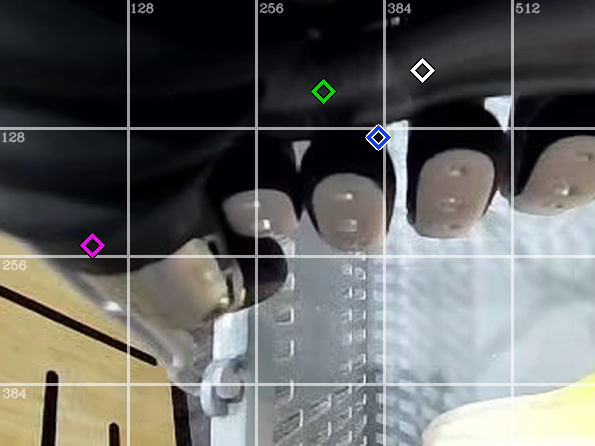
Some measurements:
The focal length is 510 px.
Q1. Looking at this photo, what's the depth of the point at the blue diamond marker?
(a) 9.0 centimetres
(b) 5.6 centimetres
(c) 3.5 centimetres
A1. (a) 9.0 centimetres

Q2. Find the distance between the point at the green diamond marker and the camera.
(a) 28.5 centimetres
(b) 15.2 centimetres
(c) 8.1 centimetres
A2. (c) 8.1 centimetres

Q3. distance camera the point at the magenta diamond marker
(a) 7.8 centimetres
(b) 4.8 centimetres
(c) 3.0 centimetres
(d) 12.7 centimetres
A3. (a) 7.8 centimetres

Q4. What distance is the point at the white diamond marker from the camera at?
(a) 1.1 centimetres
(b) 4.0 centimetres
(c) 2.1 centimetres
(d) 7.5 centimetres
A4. (d) 7.5 centimetres

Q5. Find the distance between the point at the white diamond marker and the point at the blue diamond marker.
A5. 1.7 centimetres

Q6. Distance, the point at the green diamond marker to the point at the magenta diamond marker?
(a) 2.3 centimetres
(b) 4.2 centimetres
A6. (b) 4.2 centimetres

